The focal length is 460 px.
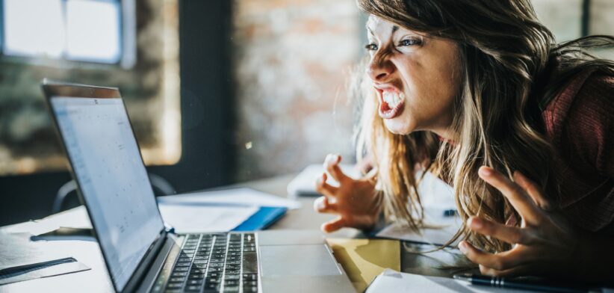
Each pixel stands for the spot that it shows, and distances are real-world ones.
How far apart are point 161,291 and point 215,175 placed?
2.98 meters

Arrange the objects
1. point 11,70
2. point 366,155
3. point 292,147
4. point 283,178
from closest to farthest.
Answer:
point 366,155
point 283,178
point 11,70
point 292,147

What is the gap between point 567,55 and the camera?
901 millimetres

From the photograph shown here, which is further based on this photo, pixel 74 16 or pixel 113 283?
pixel 74 16

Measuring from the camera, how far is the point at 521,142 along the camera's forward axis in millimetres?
771

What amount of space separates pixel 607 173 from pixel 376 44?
453mm

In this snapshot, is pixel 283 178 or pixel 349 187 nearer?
pixel 349 187

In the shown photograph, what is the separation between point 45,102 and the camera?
1.52 ft

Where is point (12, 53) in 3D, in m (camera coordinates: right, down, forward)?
(-1.56, -0.49, 2.42)

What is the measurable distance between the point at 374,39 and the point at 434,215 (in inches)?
16.9

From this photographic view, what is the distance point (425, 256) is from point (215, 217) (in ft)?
1.62

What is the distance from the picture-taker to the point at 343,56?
3.01 m

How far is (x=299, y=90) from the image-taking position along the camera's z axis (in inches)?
122

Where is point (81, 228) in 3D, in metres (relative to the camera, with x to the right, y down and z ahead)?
(-0.45, 0.16, 0.92)

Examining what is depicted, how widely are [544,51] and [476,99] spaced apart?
0.16 metres

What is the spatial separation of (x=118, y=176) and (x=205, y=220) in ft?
1.34

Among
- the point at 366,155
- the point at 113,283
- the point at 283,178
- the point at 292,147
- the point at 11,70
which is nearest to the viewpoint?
the point at 113,283

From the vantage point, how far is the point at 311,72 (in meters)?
3.07

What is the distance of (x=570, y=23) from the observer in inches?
108

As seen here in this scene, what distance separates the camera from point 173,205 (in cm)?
119

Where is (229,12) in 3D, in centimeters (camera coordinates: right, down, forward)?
(-57, -100, 340)

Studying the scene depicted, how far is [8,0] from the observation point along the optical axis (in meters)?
2.38

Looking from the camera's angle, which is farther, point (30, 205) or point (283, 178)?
point (30, 205)
